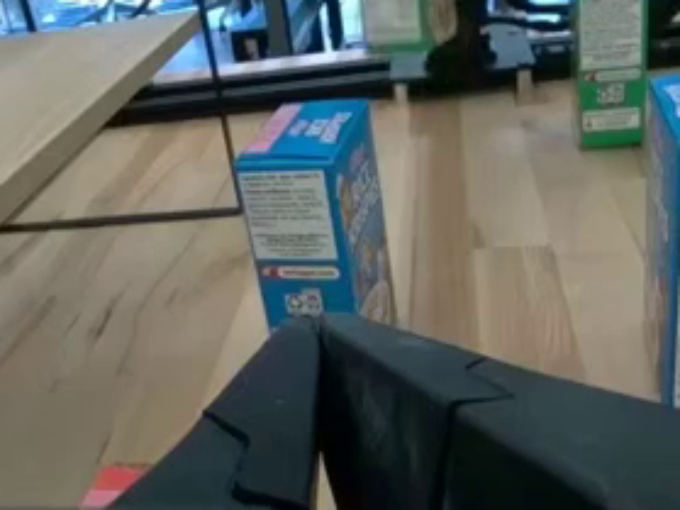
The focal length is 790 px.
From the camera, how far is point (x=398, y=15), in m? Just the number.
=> 0.495
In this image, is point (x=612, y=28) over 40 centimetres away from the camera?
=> yes
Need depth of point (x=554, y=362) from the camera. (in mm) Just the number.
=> 379
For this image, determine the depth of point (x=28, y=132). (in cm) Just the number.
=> 30.7
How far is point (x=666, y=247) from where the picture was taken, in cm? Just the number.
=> 31.3
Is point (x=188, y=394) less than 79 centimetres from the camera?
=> yes
